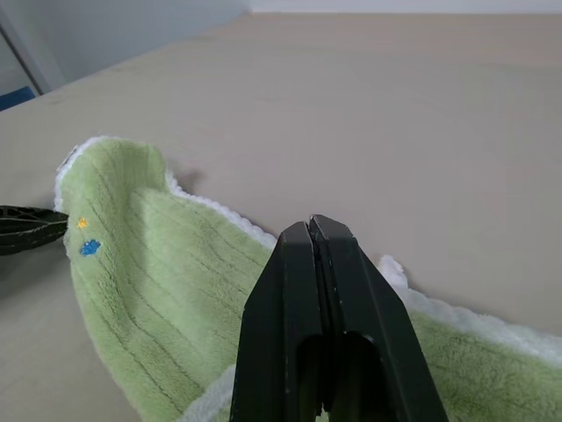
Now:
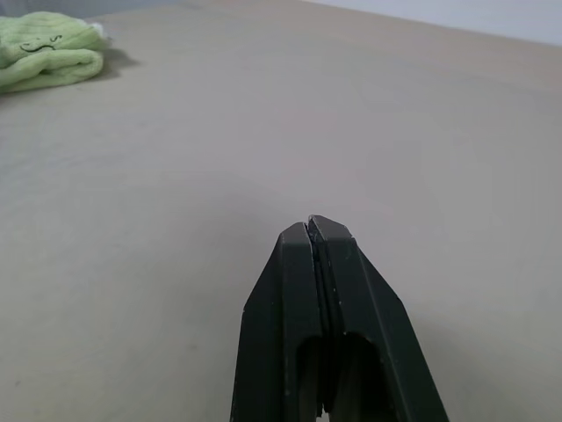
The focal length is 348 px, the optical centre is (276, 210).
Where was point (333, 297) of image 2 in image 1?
on the gripper
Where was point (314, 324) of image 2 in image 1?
on the gripper
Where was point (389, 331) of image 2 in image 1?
on the gripper
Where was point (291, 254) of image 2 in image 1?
on the gripper
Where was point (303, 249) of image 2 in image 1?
on the gripper
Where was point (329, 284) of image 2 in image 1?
on the gripper
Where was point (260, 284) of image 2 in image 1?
on the gripper
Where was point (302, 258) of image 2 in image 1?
on the gripper
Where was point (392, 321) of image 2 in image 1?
on the gripper
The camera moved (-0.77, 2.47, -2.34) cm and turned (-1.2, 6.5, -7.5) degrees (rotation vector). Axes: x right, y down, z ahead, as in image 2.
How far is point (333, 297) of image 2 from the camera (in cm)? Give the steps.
In image 1: it moves with the camera, so can't triangulate
Depth ≈ 6.4 cm
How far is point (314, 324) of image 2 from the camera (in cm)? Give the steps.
In image 1: it moves with the camera, so can't triangulate
Depth ≈ 5.9 cm
